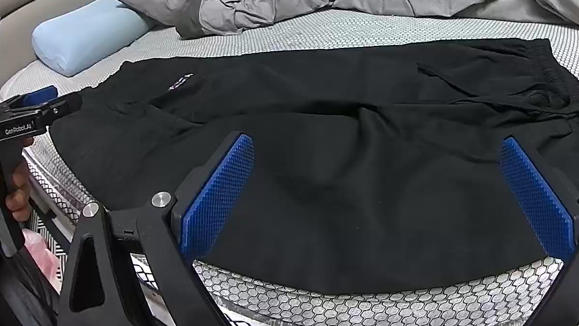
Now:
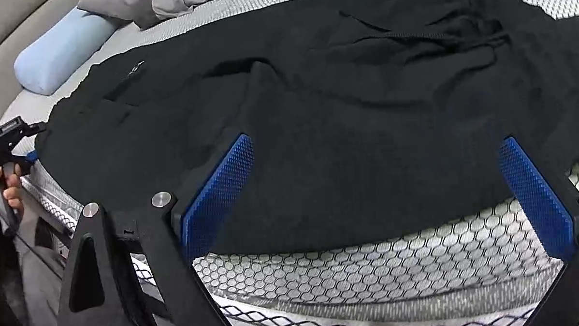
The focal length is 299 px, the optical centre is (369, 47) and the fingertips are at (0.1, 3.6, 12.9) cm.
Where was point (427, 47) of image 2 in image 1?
[516, 115]
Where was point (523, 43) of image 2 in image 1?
out of view
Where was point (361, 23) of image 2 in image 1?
[447, 85]
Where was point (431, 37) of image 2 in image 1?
[520, 106]
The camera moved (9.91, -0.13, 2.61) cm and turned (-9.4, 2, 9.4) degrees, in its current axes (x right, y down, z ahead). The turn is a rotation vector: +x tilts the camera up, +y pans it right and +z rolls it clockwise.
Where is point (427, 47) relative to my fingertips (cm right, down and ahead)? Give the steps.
In image 1: (516, 115)
Lens distortion: too large to triangulate
Depth ≈ 27.9 cm
Right of the camera = (x − centre x) × depth / focal length = (427 − 369) × 27.9 / 299 = 5.4 cm
Down from the camera = (y − centre y) × depth / focal length = (47 − 47) × 27.9 / 299 = 0.0 cm
Offset = (right, down, depth) − fingertips = (5.4, 0.0, 27.9) − (0.1, 3.6, 12.9) = (5.3, -3.6, 15.0) cm
Would the fingertips close on that exact spot? no
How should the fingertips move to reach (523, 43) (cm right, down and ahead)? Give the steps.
In image 1: out of view, so can't triangulate
Depth ≈ 23.3 cm
Right of the camera ≈ 13.3 cm
Down from the camera ≈ -0.4 cm
Offset = (right, down, depth) − fingertips = (13.3, -0.4, 23.3) − (0.1, 3.6, 12.9) = (13.2, -4.0, 10.4) cm
Would the fingertips close on that exact spot? no
